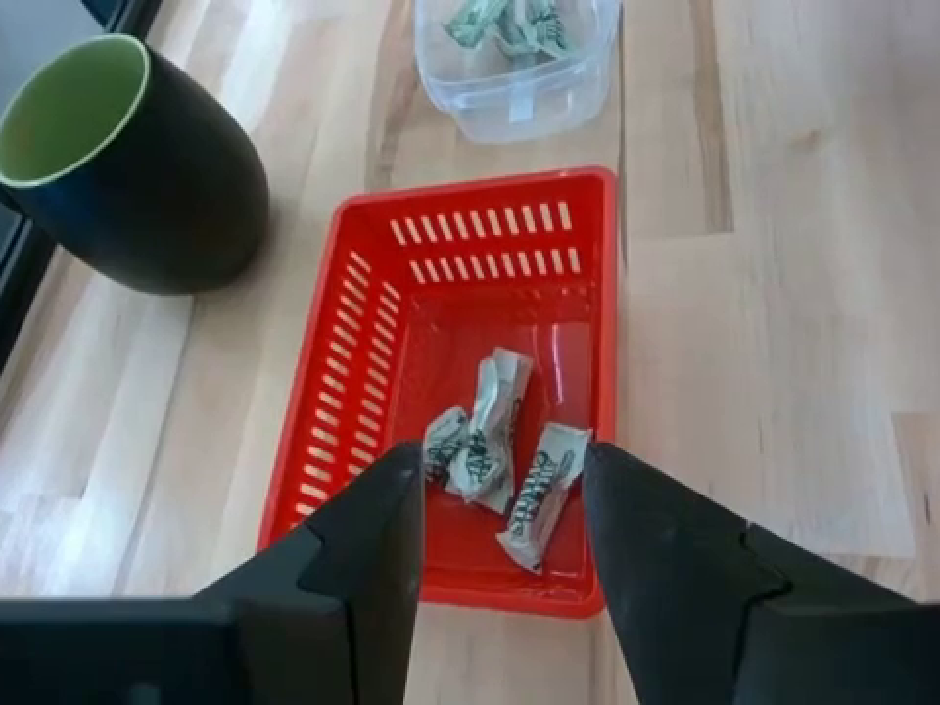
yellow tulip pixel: not in the image
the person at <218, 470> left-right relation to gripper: no person in view
